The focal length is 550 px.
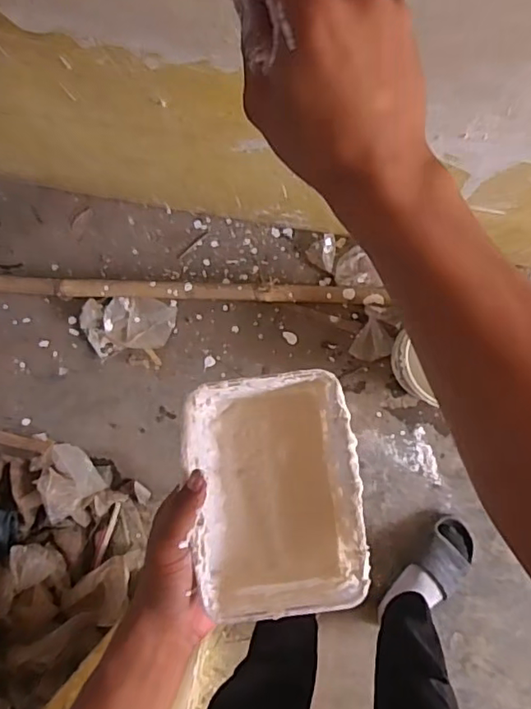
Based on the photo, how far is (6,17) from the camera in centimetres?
53.1

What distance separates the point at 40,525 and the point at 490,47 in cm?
111.4

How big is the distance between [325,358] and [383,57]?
89.2 centimetres

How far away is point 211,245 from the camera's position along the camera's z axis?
116.4 cm

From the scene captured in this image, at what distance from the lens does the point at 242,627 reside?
1.146m

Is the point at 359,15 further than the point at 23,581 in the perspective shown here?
No

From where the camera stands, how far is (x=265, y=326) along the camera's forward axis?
45.13 inches

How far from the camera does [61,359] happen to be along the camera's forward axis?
1181 mm

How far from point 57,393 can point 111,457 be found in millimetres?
179

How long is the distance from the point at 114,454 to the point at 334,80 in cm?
104.1

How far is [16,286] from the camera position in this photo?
118.8 centimetres

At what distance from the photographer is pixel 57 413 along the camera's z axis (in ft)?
3.872

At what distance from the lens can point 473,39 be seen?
429 mm

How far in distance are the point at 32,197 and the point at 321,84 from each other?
3.647 ft

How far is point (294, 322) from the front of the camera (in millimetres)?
1130

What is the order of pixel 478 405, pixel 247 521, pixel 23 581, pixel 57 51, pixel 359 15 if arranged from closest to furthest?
pixel 359 15 < pixel 478 405 < pixel 247 521 < pixel 57 51 < pixel 23 581

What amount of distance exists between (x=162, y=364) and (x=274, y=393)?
0.741 metres

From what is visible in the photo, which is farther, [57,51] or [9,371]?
[9,371]

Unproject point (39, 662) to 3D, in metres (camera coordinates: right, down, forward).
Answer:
(-0.410, 0.559, 1.003)

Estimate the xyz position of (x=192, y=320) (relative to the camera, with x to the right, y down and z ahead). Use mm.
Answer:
(-153, -72, 1160)

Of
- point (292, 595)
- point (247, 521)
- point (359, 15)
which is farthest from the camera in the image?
point (247, 521)

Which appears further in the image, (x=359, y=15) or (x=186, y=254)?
(x=186, y=254)

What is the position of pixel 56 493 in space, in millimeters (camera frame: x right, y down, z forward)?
(-415, 276, 1095)
